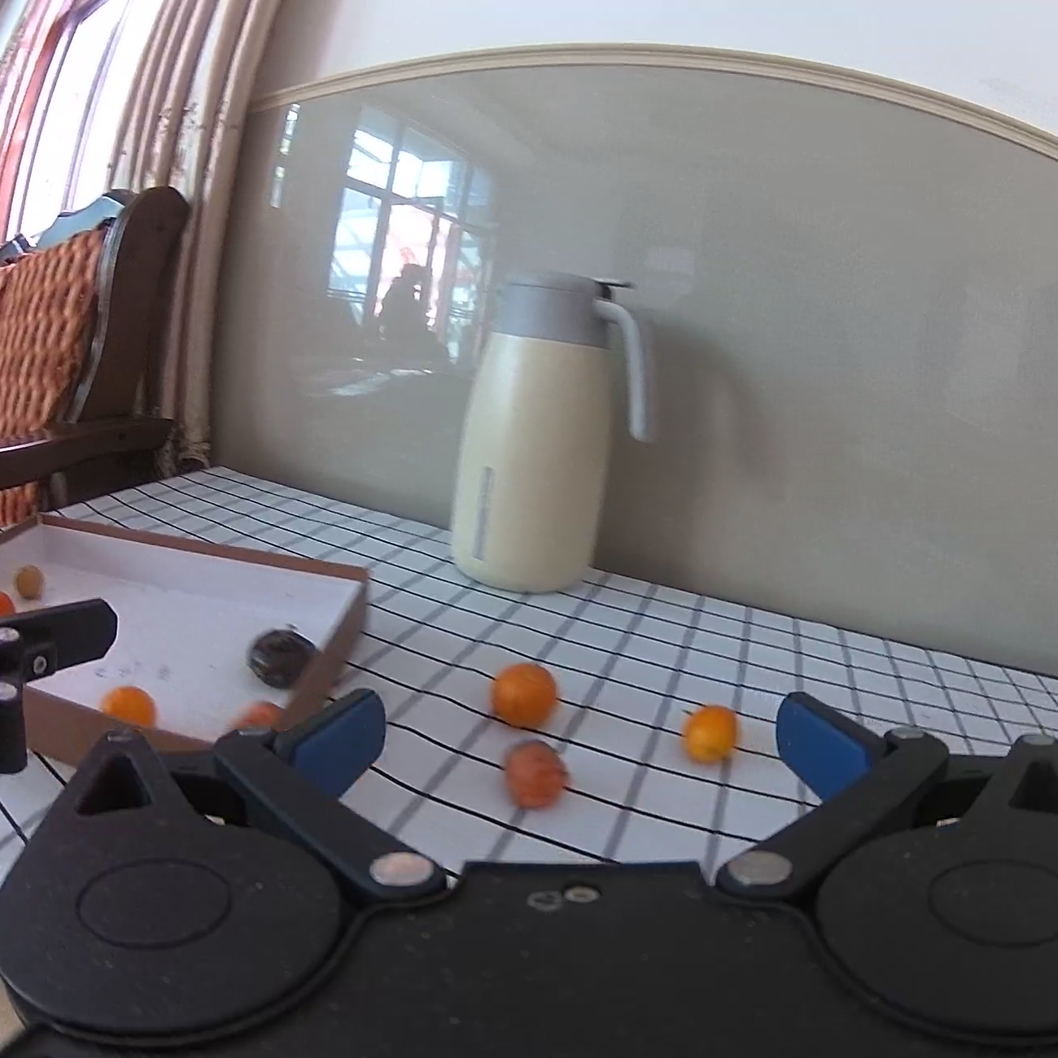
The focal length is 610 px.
Does nudging the grey lid on its left side, as the camera sees it, move it farther or closer, relative to the dark round fruit at (278, 653)?
A) farther
B) closer
A
If the gripper ignored the item closer to the image's top edge, which of the grey lid or the reddish fruit at (537, 774) would it pick?
A) the grey lid
B) the reddish fruit
B
Comparing the grey lid with the reddish fruit at (537, 774), is it an error to call the grey lid the smaller one?
A) no
B) yes
B
Would the claim 'the grey lid sits to the left of the dark round fruit at (278, 653) from the camera's view' be a mistake?
A) yes
B) no
A
Were the photo printed and hung upside down on a wall, which of the grey lid or the dark round fruit at (278, 653) would be seen nearer the floor?
A) the dark round fruit
B) the grey lid
B
If pixel size alone were used to judge real size, would that method underestimate or overestimate the reddish fruit at (537, 774) relative to the grey lid?
A) underestimate
B) overestimate
B
